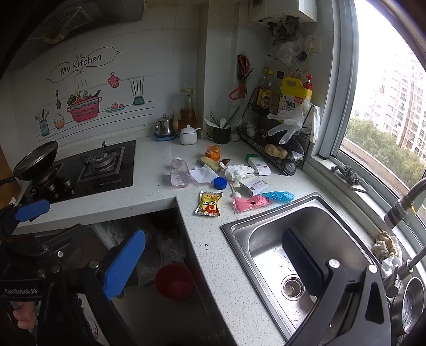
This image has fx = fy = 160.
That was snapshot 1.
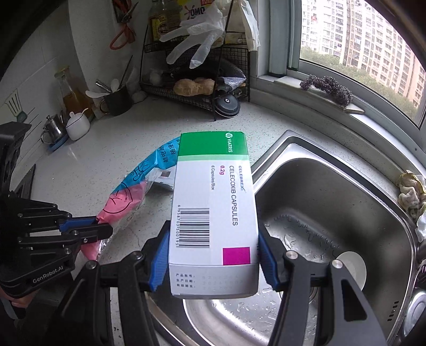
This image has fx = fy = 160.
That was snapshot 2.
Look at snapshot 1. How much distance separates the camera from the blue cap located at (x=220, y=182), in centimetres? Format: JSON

{"answer_cm": 51.6}

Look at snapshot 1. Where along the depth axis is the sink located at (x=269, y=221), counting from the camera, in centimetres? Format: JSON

{"answer_cm": 42.2}

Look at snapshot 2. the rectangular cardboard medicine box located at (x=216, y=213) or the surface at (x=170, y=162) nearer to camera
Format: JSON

{"answer": "rectangular cardboard medicine box located at (x=216, y=213)"}

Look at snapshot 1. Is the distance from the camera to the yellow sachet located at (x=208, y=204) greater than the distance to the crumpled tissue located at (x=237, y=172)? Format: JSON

{"answer": false}

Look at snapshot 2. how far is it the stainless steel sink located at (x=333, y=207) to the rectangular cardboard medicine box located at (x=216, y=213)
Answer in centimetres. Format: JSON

{"answer_cm": 33.5}

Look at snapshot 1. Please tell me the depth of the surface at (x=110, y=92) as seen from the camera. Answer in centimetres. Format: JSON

{"answer_cm": 63.4}

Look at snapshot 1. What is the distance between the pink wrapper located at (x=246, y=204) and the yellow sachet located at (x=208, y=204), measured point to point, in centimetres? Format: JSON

{"answer_cm": 10.7}

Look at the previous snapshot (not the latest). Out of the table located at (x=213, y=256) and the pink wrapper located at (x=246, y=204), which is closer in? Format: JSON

{"answer": "table"}

